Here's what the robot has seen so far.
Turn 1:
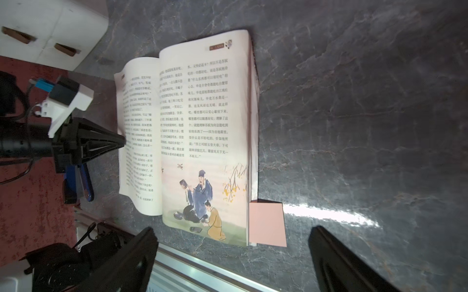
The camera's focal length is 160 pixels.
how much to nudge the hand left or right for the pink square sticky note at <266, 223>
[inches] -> Right 1.8 inches.
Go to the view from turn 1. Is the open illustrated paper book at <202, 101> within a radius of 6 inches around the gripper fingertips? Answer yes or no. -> No.
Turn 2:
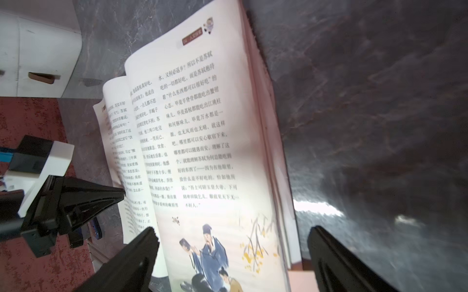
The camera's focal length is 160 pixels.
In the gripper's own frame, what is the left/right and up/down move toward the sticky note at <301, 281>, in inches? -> Right 2.2 inches / down 2.6 inches.
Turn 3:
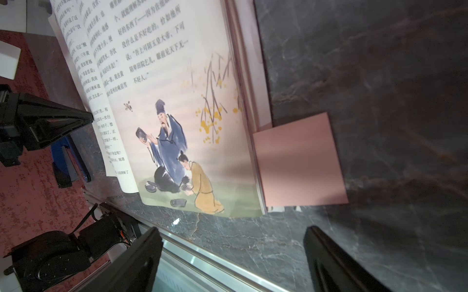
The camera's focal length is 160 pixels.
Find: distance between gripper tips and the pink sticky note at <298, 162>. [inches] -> Approximately 2.3 inches.
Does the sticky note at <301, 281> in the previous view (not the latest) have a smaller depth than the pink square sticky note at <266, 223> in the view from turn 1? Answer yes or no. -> Yes.
